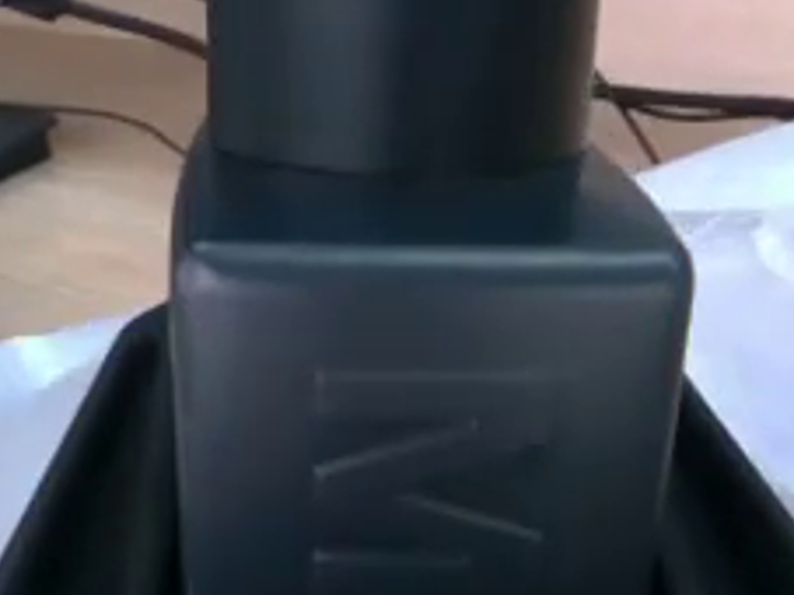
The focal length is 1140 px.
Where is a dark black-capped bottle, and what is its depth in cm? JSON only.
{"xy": [428, 309], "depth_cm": 7.2}
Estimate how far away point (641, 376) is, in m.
0.074
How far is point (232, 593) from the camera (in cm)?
8.1
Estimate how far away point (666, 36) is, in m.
0.449
